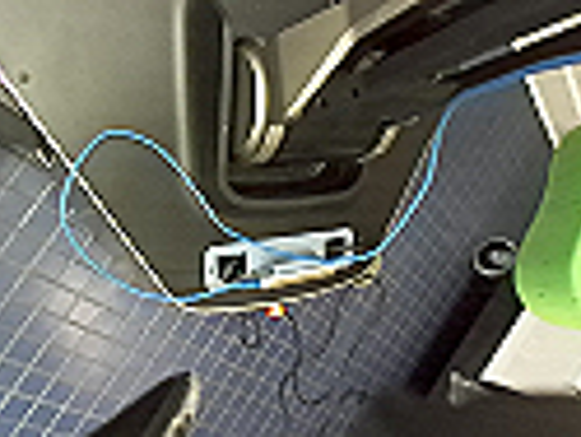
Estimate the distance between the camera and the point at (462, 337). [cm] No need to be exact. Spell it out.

One hundred fifty-two centimetres.

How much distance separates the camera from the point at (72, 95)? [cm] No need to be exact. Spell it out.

Thirty-six centimetres.

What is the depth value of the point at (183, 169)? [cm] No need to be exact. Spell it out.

Forty-three centimetres.

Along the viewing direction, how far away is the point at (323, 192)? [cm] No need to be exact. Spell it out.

Fifty-two centimetres.

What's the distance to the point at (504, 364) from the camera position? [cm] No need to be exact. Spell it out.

One hundred fifteen centimetres.

